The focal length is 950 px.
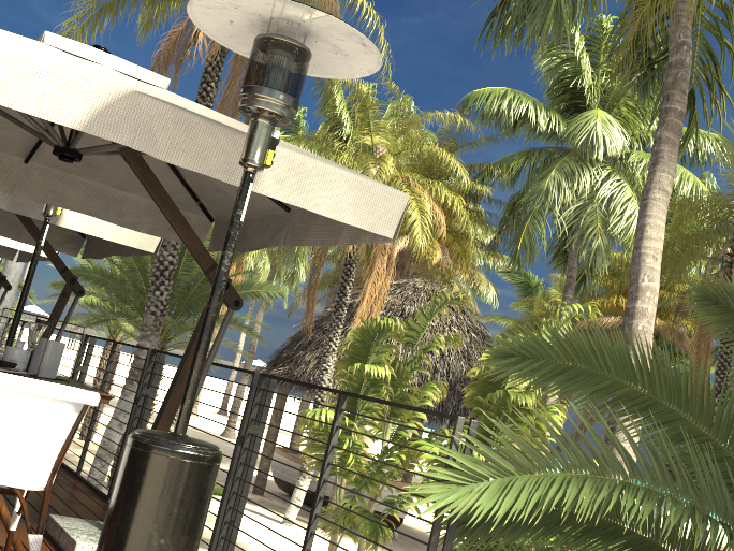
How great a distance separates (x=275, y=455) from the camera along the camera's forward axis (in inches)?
1039

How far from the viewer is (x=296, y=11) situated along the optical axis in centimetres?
314

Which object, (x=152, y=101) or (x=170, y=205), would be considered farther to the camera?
(x=170, y=205)

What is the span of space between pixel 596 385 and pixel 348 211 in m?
1.52

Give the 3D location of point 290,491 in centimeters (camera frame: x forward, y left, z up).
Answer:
(2569, 202, -572)

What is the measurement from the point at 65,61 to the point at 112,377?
24.7m

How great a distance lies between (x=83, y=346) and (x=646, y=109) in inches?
916

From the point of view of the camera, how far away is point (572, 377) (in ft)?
15.0

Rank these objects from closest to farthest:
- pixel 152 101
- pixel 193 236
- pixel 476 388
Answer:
pixel 152 101
pixel 193 236
pixel 476 388

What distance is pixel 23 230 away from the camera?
8868mm

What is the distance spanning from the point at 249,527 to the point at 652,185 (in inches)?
427

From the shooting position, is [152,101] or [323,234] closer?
[152,101]

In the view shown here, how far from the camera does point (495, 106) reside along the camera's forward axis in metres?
27.5

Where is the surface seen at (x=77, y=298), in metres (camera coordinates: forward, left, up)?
(7.92, 2.35, -0.18)

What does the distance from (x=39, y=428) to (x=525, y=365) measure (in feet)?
7.54

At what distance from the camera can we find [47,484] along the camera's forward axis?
3540mm

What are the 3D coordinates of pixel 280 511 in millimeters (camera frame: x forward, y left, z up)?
(22524, 1992, -5479)

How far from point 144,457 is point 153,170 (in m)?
2.92

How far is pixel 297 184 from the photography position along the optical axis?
3861 millimetres

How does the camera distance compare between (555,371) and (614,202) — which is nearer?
(555,371)

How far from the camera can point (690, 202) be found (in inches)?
773

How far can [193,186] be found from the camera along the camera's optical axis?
18.8ft

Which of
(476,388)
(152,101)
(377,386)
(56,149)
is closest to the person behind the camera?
(152,101)
